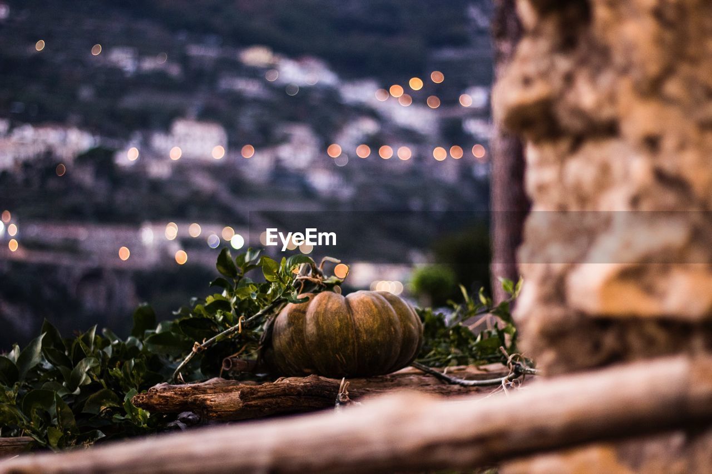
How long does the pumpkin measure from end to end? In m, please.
Estimated 0.26 meters.
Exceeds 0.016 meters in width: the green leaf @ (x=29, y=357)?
Yes.
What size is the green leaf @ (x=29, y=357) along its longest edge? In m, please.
0.09 meters end to end.
